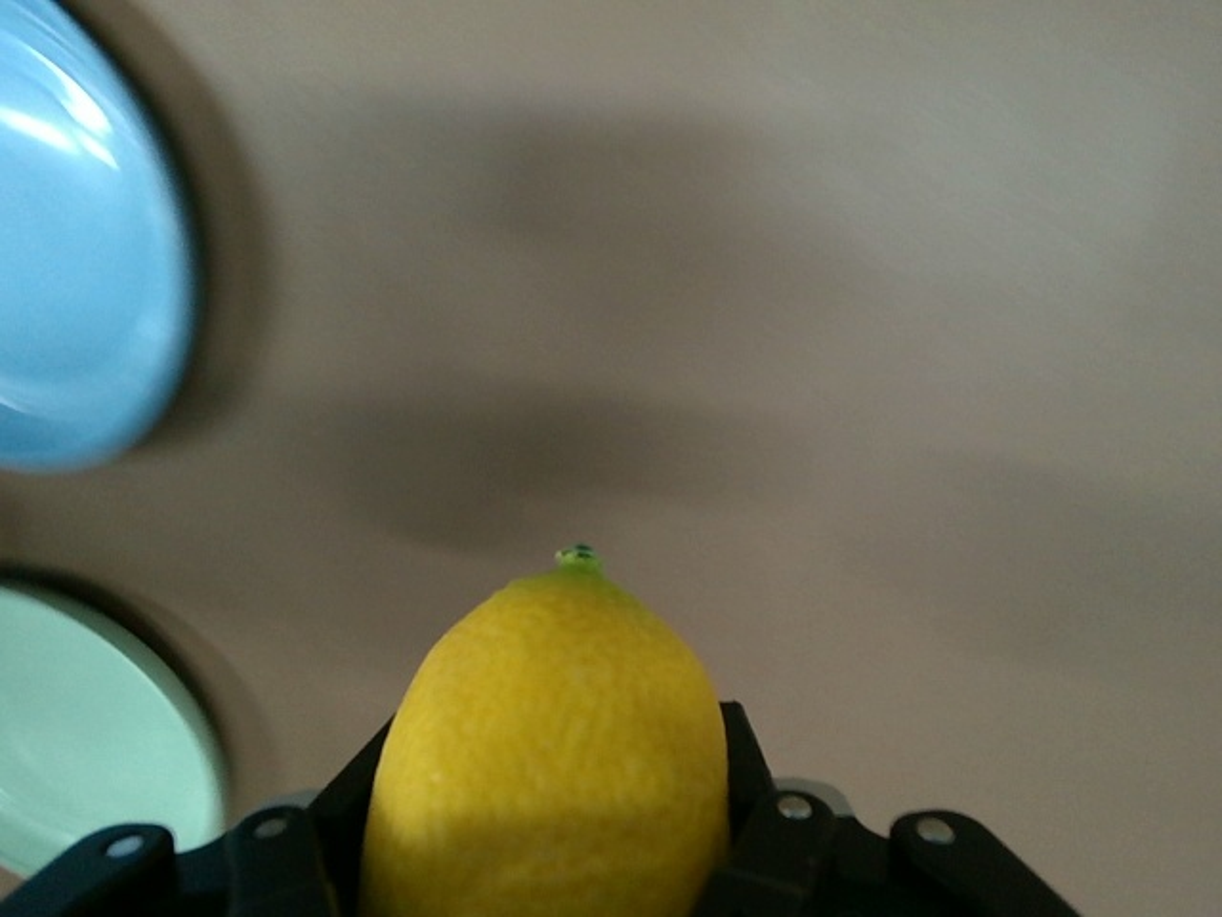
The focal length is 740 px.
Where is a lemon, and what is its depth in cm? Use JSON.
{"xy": [548, 782], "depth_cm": 10.0}
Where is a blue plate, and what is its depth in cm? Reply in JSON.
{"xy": [96, 218], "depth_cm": 28.6}
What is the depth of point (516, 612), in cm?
12.4
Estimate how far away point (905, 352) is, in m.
0.26
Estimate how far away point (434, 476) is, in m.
0.31
